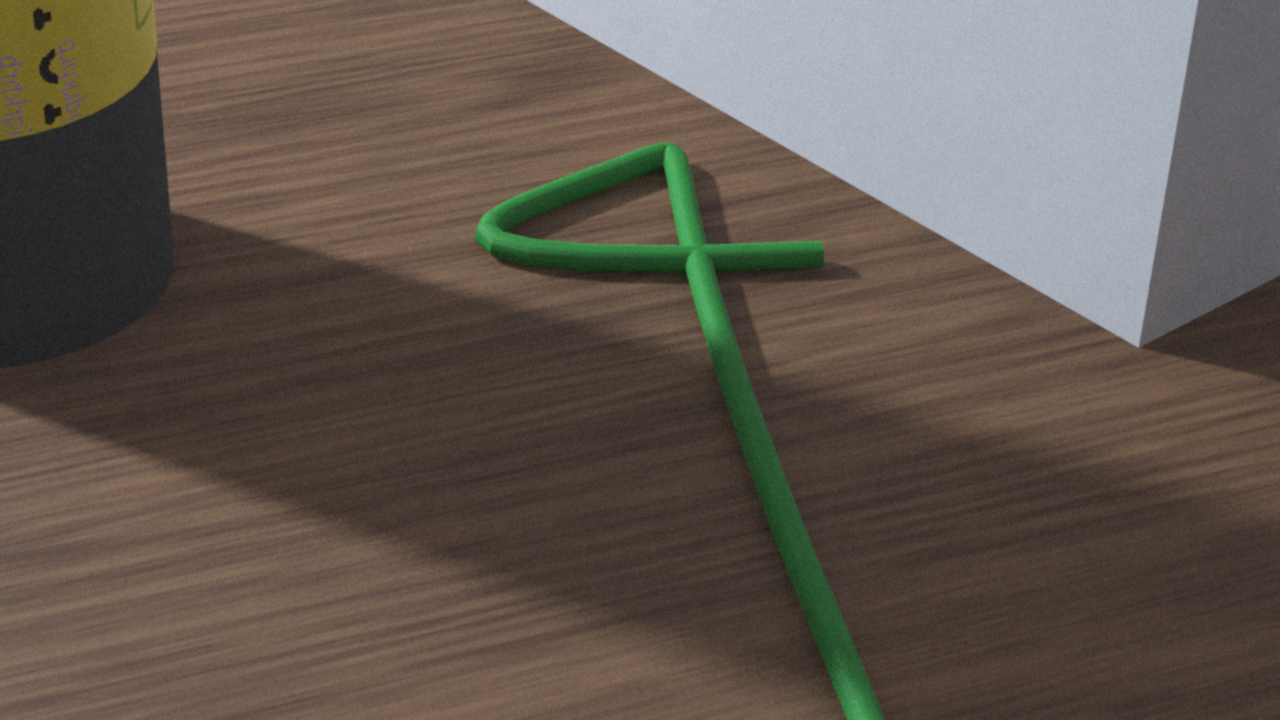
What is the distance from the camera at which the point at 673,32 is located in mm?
474

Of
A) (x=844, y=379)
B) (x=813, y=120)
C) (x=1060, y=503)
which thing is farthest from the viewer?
(x=813, y=120)

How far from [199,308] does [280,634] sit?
0.085 metres

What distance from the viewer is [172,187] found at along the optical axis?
440mm

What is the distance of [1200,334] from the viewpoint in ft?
1.349

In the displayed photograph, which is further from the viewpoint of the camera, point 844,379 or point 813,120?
point 813,120

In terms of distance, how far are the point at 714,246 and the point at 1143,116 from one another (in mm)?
75

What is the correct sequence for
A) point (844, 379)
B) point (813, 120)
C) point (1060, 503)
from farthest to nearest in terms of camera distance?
point (813, 120), point (844, 379), point (1060, 503)

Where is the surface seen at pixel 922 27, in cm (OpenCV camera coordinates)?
(4.8, -5.6, 42.1)

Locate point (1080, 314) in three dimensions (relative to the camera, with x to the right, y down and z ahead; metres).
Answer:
(0.073, -0.008, 0.415)

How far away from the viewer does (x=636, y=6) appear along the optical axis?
0.480 m

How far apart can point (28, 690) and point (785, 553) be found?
0.346ft

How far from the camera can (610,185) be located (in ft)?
1.454

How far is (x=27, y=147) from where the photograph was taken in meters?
0.373

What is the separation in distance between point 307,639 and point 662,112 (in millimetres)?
163

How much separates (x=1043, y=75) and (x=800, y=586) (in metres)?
0.105

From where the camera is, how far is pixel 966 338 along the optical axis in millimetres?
408

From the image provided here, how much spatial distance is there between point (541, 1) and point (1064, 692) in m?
0.219

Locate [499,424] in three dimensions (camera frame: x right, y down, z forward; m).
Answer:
(-0.022, 0.010, 0.383)

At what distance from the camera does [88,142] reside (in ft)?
1.247

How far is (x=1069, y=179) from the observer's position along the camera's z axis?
0.406 metres
